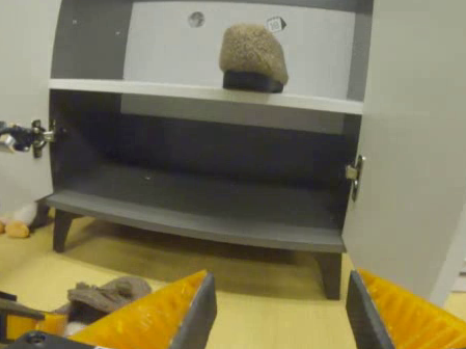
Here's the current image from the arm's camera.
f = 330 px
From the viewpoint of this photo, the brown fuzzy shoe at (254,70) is 35 cm away.
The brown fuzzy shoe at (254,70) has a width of 7 cm.
